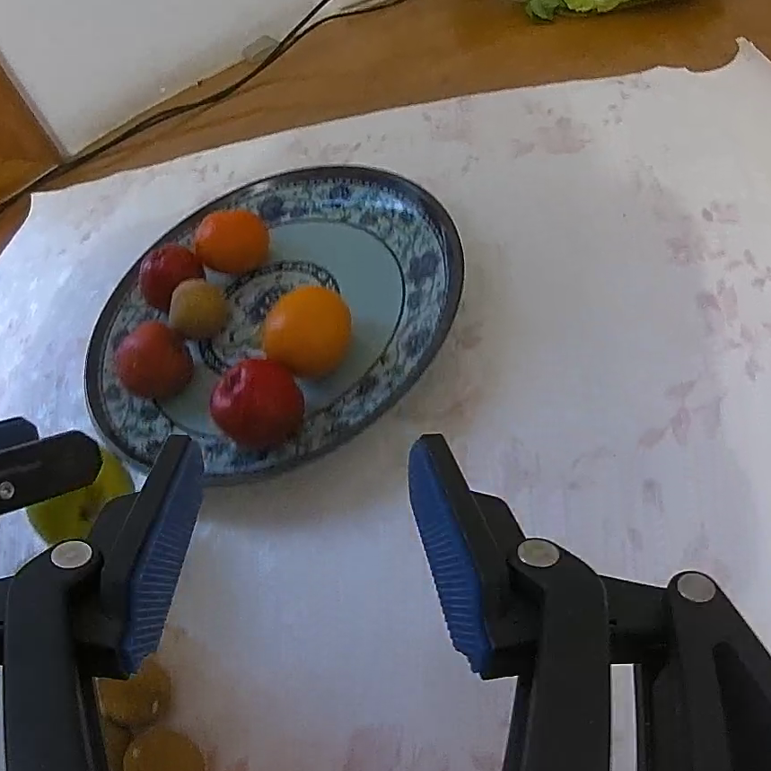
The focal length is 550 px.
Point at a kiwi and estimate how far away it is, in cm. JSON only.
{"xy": [165, 763], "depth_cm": 11.8}
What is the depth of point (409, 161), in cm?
29.6
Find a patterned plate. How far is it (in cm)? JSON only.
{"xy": [360, 232], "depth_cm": 25.8}
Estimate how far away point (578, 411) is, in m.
0.17
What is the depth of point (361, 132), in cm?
34.0
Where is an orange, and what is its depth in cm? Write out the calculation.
Location: (310, 325)
Edges: (270, 310), (348, 349)
Span in pixels = √((348 - 270)² + (349 - 310)²) = 87 px
Actual span ≈ 3.2 cm
Distance = focal length · actual span / span in pixels = 550 · 3.2 / 87 = 20.2 cm
